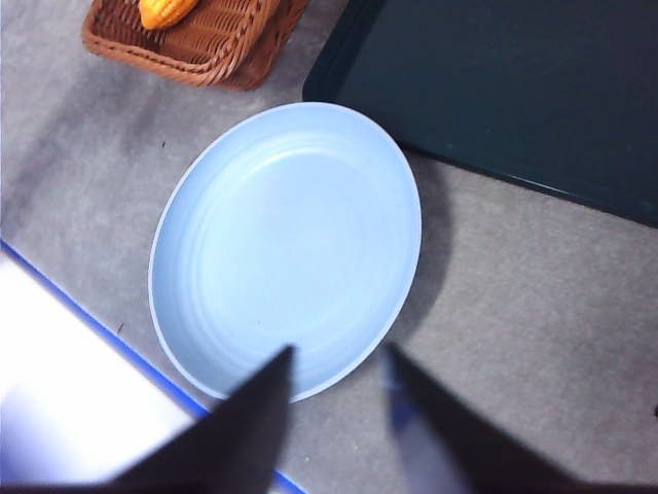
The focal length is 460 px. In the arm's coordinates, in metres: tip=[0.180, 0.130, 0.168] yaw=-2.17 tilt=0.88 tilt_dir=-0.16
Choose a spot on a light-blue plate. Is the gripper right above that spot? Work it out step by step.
Light-blue plate: at (286, 242)
Going straight down, the gripper lands at: (462, 400)
Offset right in the picture ≈ -0.108 m
Offset up in the picture ≈ 0.105 m
Picture right, in the arm's axes = (cos(yaw), sin(yaw)) = (cos(-2.17), sin(-2.17)) = (-0.564, -0.826)
Picture up, in the arm's axes = (-sin(yaw), cos(yaw)) = (0.826, -0.564)
Move = offset right × picture right + offset up × picture up = -0.108 × (-0.564, -0.826) + 0.105 × (0.826, -0.564) = (0.148, 0.030) m
New position = tip + move = (0.180, 0.130) + (0.148, 0.030) = (0.328, 0.160) m
Distance to move = √(0.148² + 0.030²) = 0.151 m
Lined up (within 0.02 m)? 0.151 ≥ 0.02, so no
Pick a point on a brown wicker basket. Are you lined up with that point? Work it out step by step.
Brown wicker basket: at (227, 43)
Going straight down, the gripper lands at: (462, 400)
Offset right in the picture ≈ -0.116 m
Offset up in the picture ≈ 0.223 m
Picture right, in the arm's axes = (cos(yaw), sin(yaw)) = (cos(-2.17), sin(-2.17)) = (-0.564, -0.826)
Picture up, in the arm's axes = (-sin(yaw), cos(yaw)) = (0.826, -0.564)
Move = offset right × picture right + offset up × picture up = -0.116 × (-0.564, -0.826) + 0.223 × (0.826, -0.564) = (0.250, -0.030) m
New position = tip + move = (0.180, 0.130) + (0.250, -0.030) = (0.430, 0.100) m
Distance to move = √(0.250² + (-0.030)²) = 0.252 m
Lined up (within 0.02 m)? 0.252 ≥ 0.02, so no
